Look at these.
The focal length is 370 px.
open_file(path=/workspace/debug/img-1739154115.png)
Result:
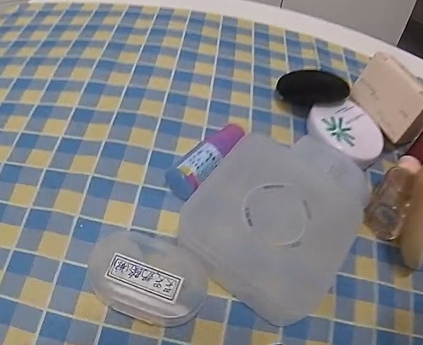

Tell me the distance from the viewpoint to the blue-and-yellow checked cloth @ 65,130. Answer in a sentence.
The picture puts the blue-and-yellow checked cloth @ 65,130 at a depth of 223 mm.
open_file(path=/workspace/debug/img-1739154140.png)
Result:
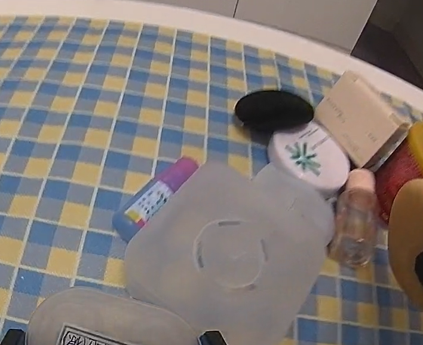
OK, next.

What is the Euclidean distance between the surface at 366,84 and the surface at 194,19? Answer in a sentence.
The surface at 194,19 lies at a distance from the surface at 366,84 of about 174 mm.
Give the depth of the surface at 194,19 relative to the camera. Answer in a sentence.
Looking through the camera, the surface at 194,19 is about 330 mm away.
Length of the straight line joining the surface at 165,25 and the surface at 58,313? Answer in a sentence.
The surface at 165,25 and the surface at 58,313 sit about 274 mm from each other.
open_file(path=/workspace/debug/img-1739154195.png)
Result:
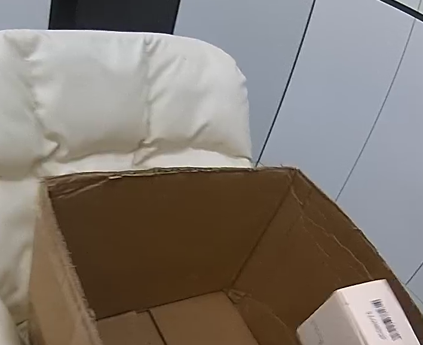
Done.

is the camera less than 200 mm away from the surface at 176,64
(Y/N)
N
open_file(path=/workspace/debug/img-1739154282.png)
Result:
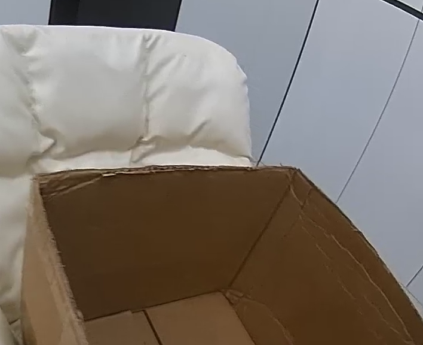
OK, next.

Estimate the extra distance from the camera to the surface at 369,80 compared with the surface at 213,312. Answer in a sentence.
The distance from the camera to the surface at 369,80 minus the distance to the surface at 213,312 comes out to 883 mm.
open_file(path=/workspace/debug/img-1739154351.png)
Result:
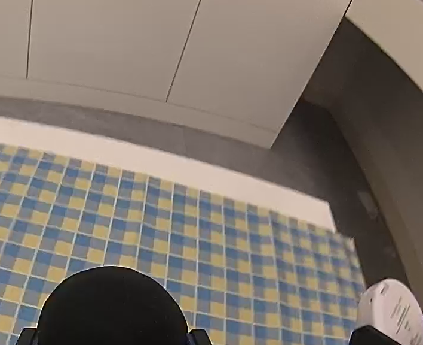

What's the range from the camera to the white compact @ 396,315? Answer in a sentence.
The depth of the white compact @ 396,315 is 167 mm.
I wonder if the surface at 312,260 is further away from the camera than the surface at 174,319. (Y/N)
Y
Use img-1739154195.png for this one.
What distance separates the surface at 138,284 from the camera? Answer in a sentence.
The z-distance from the camera to the surface at 138,284 is 386 mm.
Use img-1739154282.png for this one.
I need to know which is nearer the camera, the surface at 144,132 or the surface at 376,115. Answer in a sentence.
Between the surface at 144,132 and the surface at 376,115, the lens is nearest to the surface at 144,132.
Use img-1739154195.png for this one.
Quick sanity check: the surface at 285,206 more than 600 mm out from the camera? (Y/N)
N
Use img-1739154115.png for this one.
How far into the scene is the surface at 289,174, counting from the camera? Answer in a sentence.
In camera coordinates, the surface at 289,174 has a depth of 194 mm.
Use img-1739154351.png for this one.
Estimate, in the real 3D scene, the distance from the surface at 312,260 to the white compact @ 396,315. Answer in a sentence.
Measured point to point, the surface at 312,260 and the white compact @ 396,315 are 245 mm apart.
